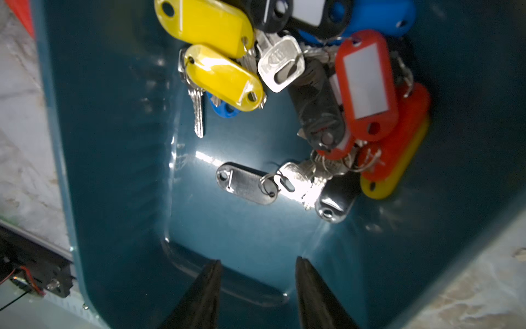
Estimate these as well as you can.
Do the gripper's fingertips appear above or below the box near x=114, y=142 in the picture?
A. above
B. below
B
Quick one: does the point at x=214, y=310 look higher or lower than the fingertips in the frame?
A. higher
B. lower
B
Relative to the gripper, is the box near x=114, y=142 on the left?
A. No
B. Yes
B
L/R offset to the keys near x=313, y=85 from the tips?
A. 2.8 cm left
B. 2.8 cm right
B
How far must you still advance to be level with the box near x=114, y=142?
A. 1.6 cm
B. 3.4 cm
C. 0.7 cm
B
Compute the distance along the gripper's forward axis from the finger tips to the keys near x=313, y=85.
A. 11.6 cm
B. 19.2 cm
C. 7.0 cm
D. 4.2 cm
D
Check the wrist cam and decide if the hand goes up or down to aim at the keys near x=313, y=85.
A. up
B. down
A
